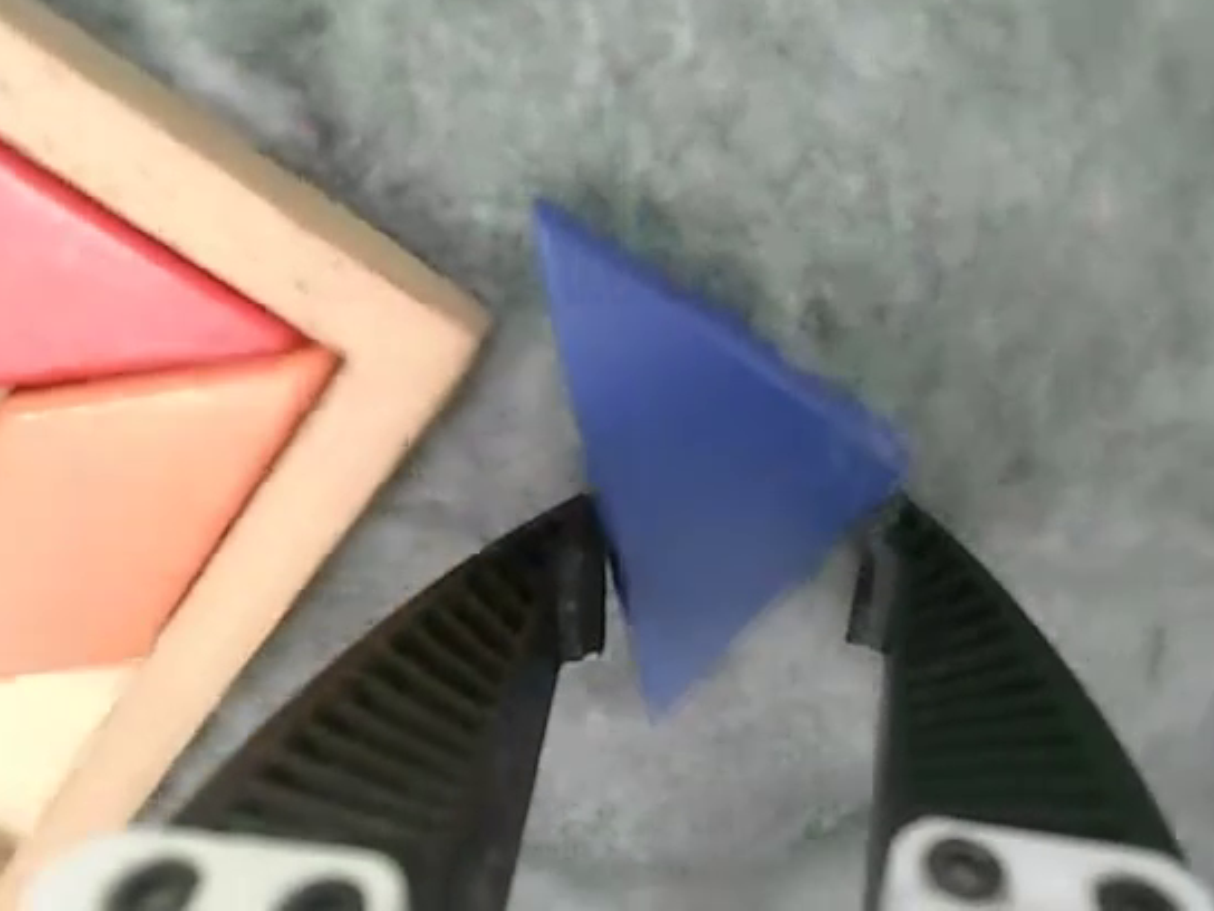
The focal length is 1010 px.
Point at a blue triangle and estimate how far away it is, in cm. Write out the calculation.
Pixel: (704, 429)
Opposite edges: (582, 461), (837, 392)
Apparent size = √((837 - 582)² + (461 - 392)²) = 264 px
Actual size ≈ 2.8 cm
Depth = focal length × actual size / apparent size = 1010 × 2.8 / 264 = 10.7 cm
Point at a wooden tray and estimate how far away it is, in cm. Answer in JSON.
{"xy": [286, 311], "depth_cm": 10.0}
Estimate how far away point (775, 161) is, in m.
0.100
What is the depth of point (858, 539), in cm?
12.1
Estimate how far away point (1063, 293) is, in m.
0.105
